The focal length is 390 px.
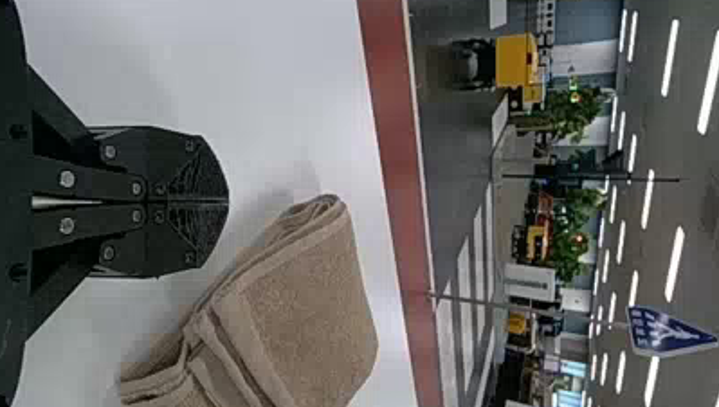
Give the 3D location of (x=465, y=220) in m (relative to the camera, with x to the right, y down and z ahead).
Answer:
(1.344, 0.217, 4.944)

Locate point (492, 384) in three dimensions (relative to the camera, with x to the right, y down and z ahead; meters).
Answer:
(2.600, 3.536, 7.584)

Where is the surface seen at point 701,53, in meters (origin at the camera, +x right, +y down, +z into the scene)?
(4.714, -2.074, 5.324)

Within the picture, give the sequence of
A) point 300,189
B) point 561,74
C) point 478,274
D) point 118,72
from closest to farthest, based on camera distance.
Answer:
point 118,72
point 300,189
point 478,274
point 561,74

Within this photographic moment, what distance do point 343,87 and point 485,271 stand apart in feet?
20.73

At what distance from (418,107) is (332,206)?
3.09 metres

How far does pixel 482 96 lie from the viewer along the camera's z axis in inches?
219.22

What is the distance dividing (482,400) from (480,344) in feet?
3.96

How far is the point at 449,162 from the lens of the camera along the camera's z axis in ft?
13.71

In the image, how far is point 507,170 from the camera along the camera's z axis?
726.5cm

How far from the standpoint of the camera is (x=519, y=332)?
8458mm

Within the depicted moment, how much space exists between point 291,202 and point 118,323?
6.70 inches

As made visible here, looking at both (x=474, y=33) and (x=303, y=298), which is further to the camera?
(x=474, y=33)

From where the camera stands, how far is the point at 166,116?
24.0 cm

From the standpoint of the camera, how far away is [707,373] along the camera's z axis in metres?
4.44

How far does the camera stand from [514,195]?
9035mm

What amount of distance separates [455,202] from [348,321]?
13.943ft

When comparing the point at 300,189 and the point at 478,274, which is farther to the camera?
the point at 478,274

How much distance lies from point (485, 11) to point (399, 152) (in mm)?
3827

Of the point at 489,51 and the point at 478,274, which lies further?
the point at 478,274

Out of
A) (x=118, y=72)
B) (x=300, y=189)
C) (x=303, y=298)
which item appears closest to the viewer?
(x=118, y=72)

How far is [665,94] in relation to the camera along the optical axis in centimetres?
697.9

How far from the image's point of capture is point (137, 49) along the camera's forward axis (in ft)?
0.72
